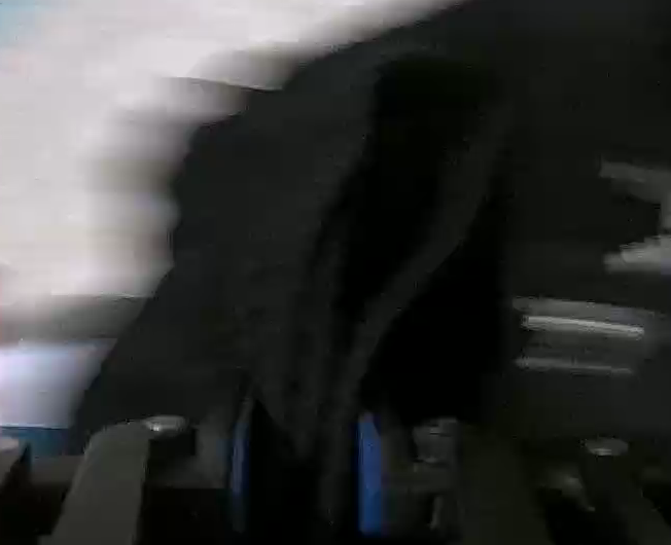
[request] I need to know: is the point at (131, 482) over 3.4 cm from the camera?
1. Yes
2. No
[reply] 1
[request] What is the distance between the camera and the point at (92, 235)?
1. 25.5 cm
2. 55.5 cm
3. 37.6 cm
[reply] 3
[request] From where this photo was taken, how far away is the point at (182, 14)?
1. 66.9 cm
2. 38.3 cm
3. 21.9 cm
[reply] 2
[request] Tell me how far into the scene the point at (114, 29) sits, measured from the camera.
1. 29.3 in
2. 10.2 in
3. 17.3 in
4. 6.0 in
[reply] 3
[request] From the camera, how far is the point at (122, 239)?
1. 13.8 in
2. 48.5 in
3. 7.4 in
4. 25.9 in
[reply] 1
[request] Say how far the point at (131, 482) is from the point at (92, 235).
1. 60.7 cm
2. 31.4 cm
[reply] 2
